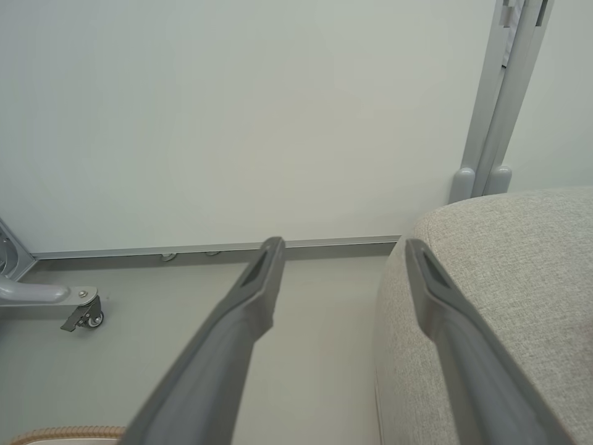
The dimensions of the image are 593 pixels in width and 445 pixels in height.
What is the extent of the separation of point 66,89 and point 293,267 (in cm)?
51.6

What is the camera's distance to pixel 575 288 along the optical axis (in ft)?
0.57

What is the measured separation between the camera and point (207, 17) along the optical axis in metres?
0.42

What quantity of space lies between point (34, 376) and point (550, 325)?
30.91 inches

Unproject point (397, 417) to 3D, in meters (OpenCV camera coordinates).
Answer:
(0.082, 0.159, 0.235)

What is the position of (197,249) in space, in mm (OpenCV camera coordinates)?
(-214, 60, 696)

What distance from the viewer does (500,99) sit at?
452 mm

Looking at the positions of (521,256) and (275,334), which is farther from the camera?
(275,334)

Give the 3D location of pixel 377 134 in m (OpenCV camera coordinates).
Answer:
(0.139, -0.151, 0.504)

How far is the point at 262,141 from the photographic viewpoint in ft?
1.74

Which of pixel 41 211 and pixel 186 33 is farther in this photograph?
pixel 41 211

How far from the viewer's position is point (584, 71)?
1.325ft

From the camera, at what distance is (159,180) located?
0.59 metres

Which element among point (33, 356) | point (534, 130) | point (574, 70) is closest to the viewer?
point (574, 70)

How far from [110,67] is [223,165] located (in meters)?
0.21

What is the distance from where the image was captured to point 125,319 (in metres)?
0.66

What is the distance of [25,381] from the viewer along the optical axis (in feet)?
1.89

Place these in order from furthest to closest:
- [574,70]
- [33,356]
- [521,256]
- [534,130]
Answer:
1. [33,356]
2. [534,130]
3. [574,70]
4. [521,256]

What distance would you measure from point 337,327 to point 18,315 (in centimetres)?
69.1

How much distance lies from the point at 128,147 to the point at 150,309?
333 mm

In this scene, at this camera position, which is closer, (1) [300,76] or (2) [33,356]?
(1) [300,76]

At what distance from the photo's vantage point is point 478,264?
8.64 inches

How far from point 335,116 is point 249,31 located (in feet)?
0.57
